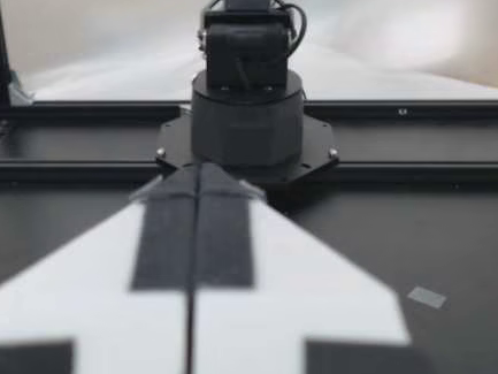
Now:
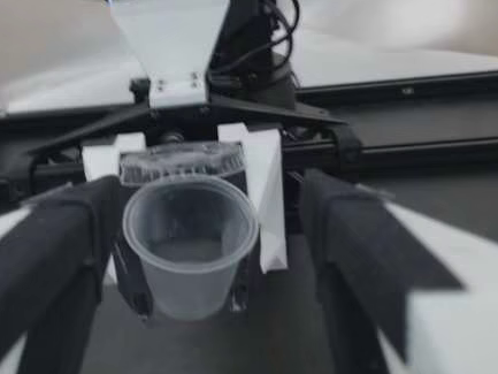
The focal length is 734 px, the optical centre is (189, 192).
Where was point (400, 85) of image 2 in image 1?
[397, 106]
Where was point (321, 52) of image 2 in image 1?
[327, 67]
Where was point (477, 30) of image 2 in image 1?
[471, 59]
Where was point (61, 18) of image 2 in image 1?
[92, 18]
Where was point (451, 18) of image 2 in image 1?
[448, 47]
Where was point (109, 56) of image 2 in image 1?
[133, 56]
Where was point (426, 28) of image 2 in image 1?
[424, 53]
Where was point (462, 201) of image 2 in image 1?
[444, 217]
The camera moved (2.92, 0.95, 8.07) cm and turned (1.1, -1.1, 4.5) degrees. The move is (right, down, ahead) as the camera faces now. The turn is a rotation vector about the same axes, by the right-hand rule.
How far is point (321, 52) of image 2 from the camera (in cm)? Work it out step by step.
In image 1: (327, 67)
Lens distortion: small
Corrected for the turn = (327, 67) rotated by (-1.1, 1.1, -4.5) degrees = (331, 70)
Disparity in y = 70 − 52 = 18 px
Pixels from centre = 70 − 192 = -122 px
Depth = (focal length × move down − pixels from centre × move ahead) ÷ disparity = (734 × 0.95 − (-122) × 8.07) ÷ 18 = (697.3 − (-984.54)) ÷ 18 = 1681.84 ÷ 18 = 93.4 cm
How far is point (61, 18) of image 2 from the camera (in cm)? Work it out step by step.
In image 1: (92, 18)
Lens distortion: small
Corrected for the turn = (92, 18) rotated by (-1.1, 1.1, -4.5) degrees = (94, 41)
Disparity in x = 94 − 61 = 33 px
Pixels from centre = 94 − 189 = -95 px
Depth = (focal length × move right − pixels from centre × move ahead) ÷ disparity = (734 × 2.92 − (-95) × 8.07) ÷ 33 = (2143.28 − (-766.65)) ÷ 33 = 2909.93 ÷ 33 = 88.2 cm
